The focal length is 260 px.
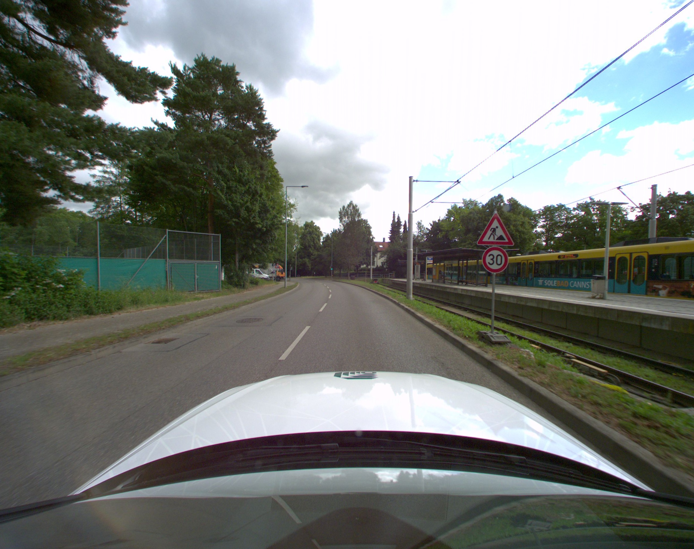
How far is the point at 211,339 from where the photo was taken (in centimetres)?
628

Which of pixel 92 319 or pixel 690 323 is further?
pixel 92 319

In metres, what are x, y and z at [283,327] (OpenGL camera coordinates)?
(-2.03, -1.58, -7.68)

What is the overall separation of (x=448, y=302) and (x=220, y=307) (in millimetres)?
13546

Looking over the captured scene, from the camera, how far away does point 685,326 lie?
19.3 feet

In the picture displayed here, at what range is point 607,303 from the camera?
28.4 ft

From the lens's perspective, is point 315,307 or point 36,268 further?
point 315,307

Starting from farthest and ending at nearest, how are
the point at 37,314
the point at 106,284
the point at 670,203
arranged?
the point at 670,203
the point at 106,284
the point at 37,314

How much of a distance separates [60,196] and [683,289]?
22485mm

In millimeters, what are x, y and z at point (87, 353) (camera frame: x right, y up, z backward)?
(-4886, -1465, -4804)

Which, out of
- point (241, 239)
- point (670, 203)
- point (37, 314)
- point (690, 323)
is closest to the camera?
point (690, 323)

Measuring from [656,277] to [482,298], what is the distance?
7.31 metres

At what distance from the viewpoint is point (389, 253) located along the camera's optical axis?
60.8 m

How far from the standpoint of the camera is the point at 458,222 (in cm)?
5177

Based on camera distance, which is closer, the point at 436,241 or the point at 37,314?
the point at 37,314

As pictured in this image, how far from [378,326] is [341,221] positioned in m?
41.8

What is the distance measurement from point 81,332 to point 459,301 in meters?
19.0

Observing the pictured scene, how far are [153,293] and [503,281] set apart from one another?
25870 mm

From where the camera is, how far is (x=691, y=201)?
42556 mm

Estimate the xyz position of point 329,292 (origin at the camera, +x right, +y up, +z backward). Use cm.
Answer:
(-189, -161, -2203)

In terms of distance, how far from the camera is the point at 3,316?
640 centimetres

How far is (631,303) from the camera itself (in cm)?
892

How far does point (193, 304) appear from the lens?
39.0ft
